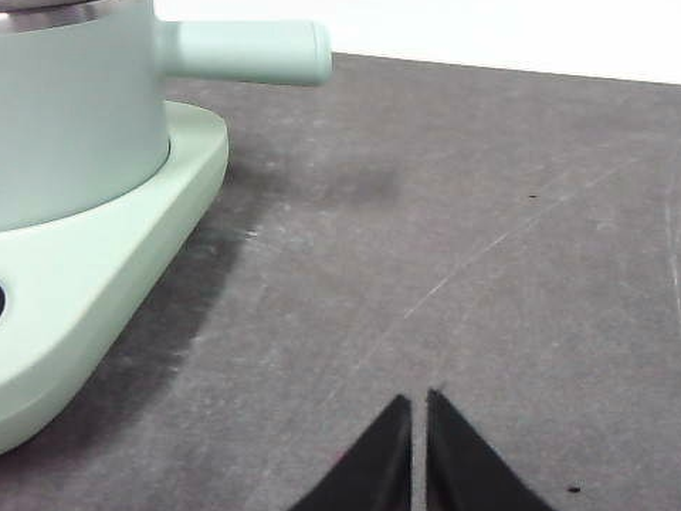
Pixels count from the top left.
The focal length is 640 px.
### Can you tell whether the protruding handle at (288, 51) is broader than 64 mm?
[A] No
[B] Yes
A

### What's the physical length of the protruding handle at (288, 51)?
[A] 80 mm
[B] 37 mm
A

